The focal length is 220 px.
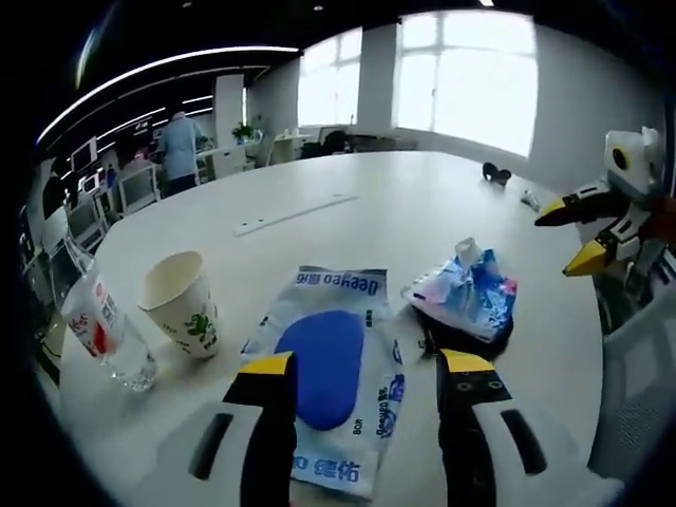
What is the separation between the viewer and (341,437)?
11.6 centimetres

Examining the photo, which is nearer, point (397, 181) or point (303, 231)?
point (303, 231)

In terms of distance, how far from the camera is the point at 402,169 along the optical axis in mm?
837

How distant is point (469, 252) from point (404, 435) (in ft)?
0.527

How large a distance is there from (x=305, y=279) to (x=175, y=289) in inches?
5.51

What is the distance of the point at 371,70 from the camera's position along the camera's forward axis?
89.80 inches

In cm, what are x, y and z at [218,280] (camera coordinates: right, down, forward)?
(-18.6, 2.6, 25.3)

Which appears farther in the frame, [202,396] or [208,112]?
[208,112]

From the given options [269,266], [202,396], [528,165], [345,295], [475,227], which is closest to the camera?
[202,396]

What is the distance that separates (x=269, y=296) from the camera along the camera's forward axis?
238 millimetres

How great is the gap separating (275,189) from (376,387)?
0.561 m

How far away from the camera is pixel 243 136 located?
2.716 meters

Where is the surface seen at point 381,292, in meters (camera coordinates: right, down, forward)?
(0.024, 0.033, 0.235)

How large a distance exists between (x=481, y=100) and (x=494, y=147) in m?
0.533

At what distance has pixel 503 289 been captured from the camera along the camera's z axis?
22.3 centimetres

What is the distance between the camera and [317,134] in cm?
334.0

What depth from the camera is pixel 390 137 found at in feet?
7.467

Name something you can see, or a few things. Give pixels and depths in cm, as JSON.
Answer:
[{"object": "wipes pack", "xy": [327, 370], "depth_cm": 15.8}]
